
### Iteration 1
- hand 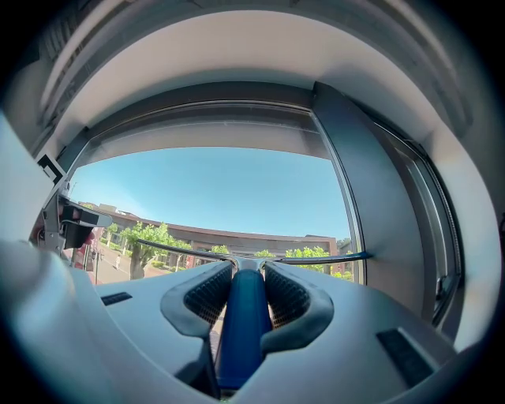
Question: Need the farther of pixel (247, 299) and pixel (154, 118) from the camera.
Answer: Farther: pixel (154, 118)


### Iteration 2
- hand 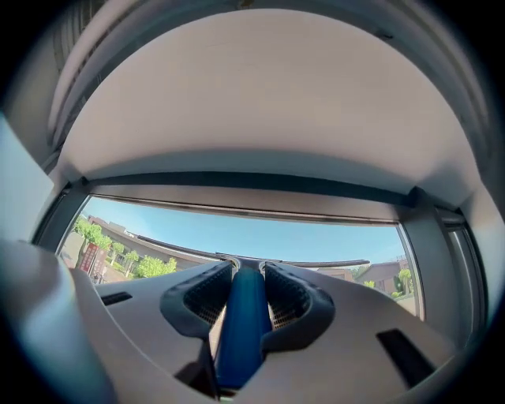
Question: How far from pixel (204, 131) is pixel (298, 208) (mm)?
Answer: Best guess: 260 millimeters.

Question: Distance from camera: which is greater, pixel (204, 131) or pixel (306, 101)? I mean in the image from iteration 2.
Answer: Pixel (204, 131), I'd say.

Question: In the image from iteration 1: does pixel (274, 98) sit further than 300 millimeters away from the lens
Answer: yes

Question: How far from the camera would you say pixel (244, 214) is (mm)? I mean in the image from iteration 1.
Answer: The depth is 382 millimeters.

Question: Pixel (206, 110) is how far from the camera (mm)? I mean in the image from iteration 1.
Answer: The camera is 447 millimeters from pixel (206, 110).

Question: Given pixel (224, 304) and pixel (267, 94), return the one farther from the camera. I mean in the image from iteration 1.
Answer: Pixel (267, 94) is more distant.

